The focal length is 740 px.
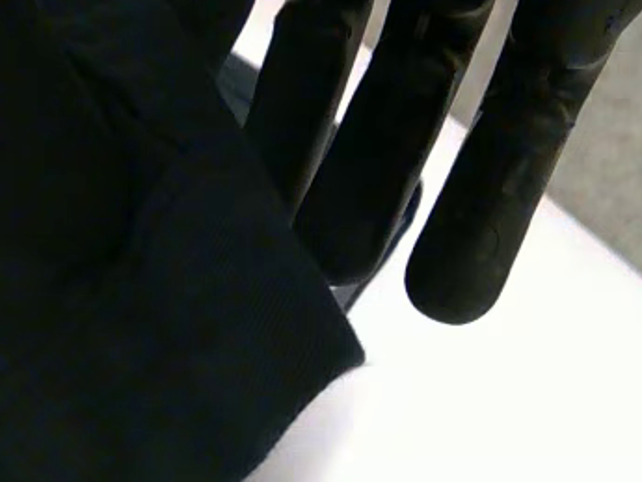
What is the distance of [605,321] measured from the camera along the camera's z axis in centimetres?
50.1

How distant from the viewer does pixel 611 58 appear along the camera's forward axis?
60.2 cm

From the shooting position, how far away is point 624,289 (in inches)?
22.25

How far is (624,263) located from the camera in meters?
0.61

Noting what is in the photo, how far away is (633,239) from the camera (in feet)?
2.02
